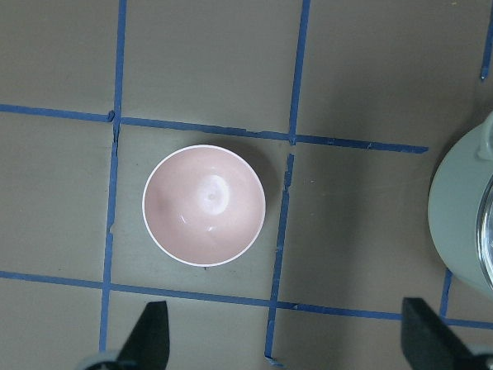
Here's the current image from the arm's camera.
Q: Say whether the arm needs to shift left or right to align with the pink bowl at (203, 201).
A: Left.
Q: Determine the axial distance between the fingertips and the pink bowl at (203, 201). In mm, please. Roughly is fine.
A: 358 millimetres.
